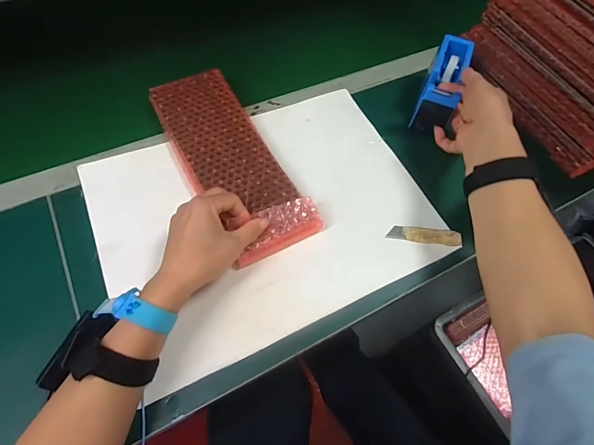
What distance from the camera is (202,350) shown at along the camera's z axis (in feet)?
1.170

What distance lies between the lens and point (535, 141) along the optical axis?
51.3 cm

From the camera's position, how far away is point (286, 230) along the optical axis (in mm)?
402

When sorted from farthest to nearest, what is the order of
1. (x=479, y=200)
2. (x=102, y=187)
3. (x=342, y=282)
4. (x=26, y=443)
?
(x=102, y=187) → (x=342, y=282) → (x=479, y=200) → (x=26, y=443)

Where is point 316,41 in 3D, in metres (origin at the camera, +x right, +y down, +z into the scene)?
(0.055, -0.487, 0.953)

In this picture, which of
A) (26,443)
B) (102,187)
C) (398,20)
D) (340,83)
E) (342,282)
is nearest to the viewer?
(26,443)

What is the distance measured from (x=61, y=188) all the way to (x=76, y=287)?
13.5 cm

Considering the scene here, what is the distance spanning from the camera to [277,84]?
39.81 inches

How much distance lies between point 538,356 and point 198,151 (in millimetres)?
404

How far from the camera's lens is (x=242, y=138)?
1.508 feet

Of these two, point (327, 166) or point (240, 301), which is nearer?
point (240, 301)

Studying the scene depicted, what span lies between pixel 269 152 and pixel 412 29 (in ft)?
2.278

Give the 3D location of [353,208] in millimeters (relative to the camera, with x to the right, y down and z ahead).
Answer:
(72, -17, 441)

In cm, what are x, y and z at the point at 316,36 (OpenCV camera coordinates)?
(5.4, -49.7, 94.3)

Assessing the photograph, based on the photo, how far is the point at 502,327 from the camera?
309 mm

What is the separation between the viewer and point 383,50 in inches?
36.50

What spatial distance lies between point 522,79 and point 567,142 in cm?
11.2

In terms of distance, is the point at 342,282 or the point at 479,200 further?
the point at 342,282

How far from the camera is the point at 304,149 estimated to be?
0.477 meters

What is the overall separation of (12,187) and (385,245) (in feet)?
1.514

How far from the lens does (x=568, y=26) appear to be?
1.394 ft

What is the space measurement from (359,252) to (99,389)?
279mm

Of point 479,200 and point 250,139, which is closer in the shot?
point 479,200
